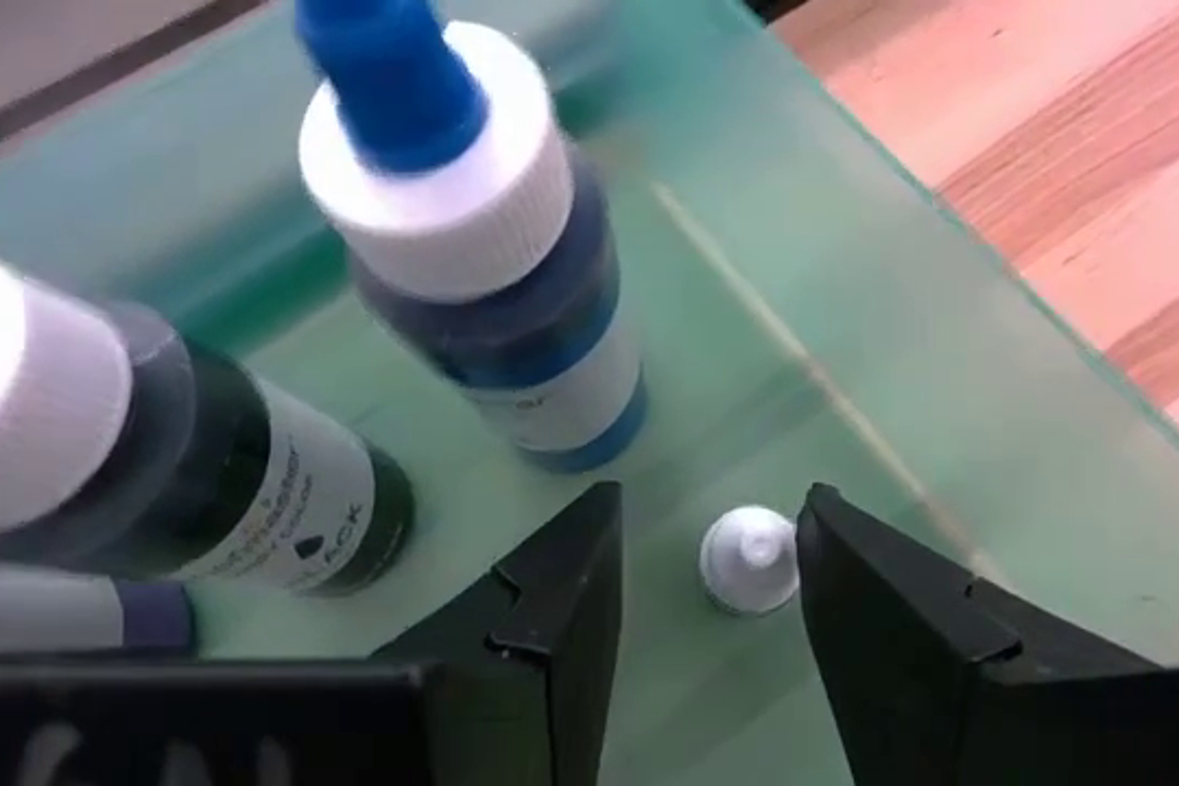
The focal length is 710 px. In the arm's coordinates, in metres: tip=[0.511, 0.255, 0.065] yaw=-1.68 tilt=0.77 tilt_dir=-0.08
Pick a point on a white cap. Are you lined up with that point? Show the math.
White cap: at (44, 372)
Where the gripper would land if lowered straight down: (711, 574)
Gap right in the image ≈ -0.072 m
Gap up in the image ≈ 0.004 m
Image right, in the arm's axes = (cos(yaw), sin(yaw)) = (cos(-1.68), sin(-1.68)) = (-0.109, -0.994)
Image up, in the arm's axes = (-sin(yaw), cos(yaw)) = (0.994, -0.109)
Move = gap right * image right + gap up * image up = -0.072 * (-0.109, -0.994) + 0.004 * (0.994, -0.109) = (0.012, 0.071) m
Target = tip + move = (0.511, 0.255) + (0.012, 0.071) = (0.523, 0.326) m
Distance to move = sqrt(0.012^2 + 0.071^2) = 0.072 m
Lined up (within 0.02 m)? 0.072 >= 0.02, so no
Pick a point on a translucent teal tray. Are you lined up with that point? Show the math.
Translucent teal tray: at (867, 367)
Where the gripper would land if lowered straight down: (711, 574)
Gap right in the image ≈ 0.037 m
Gap up in the image ≈ 0.046 m
Image right, in the arm's axes = (cos(yaw), sin(yaw)) = (cos(-1.68), sin(-1.68)) = (-0.109, -0.994)
Image up, in the arm's axes = (-sin(yaw), cos(yaw)) = (0.994, -0.109)
Move = gap right * image right + gap up * image up = 0.037 * (-0.109, -0.994) + 0.046 * (0.994, -0.109) = (0.042, -0.042) m
Target = tip + move = (0.511, 0.255) + (0.042, -0.042) = (0.553, 0.213) m
Distance to move = sqrt(0.042^2 + (-0.042)^2) = 0.059 m
Lined up (within 0.02 m)? 0.059 >= 0.02, so no
